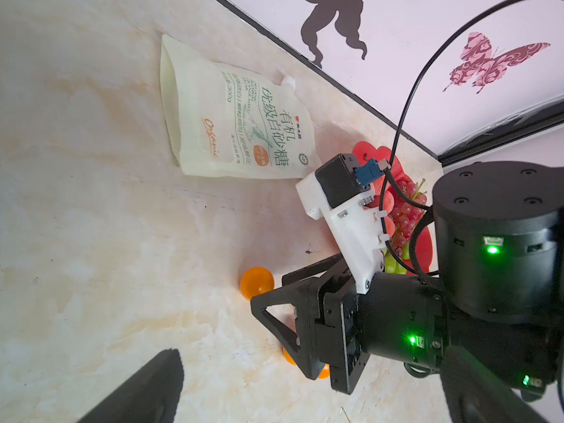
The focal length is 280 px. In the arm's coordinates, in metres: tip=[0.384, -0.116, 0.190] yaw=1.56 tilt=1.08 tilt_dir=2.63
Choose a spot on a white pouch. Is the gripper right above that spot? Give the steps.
White pouch: pixel (238, 121)
Where the gripper would land: (152, 351)
Gap right in the picture ≈ 0.040 m
Gap up in the picture ≈ 0.221 m
Picture right, in the arm's axes = (cos(yaw), sin(yaw)) = (cos(1.56), sin(1.56)) = (0.011, 1.000)
Picture up, in the arm's axes = (-sin(yaw), cos(yaw)) = (-1.000, 0.011)
Move = gap right × picture right + gap up × picture up = 0.040 × (0.011, 1.000) + 0.221 × (-1.000, 0.011) = (-0.221, 0.042) m
Target = tip + move = (0.384, -0.116) + (-0.221, 0.042) = (0.163, -0.074) m
Distance to move = √((-0.221)² + 0.042²) = 0.225 m
Lined up (within 0.02 m)? 0.225 ≥ 0.02, so no
